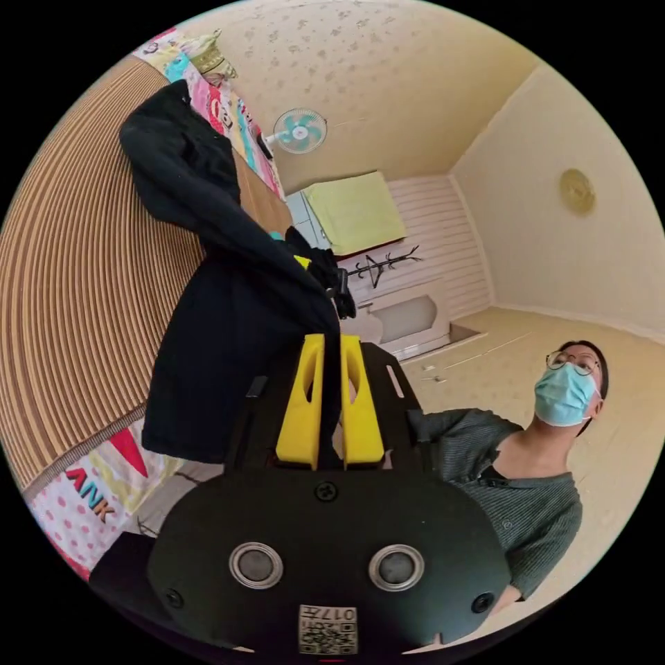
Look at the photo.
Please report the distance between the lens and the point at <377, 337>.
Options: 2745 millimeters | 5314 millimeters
2745 millimeters
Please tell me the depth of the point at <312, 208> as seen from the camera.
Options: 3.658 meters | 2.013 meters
2.013 meters
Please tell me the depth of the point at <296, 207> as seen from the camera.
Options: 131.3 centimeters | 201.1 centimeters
201.1 centimeters
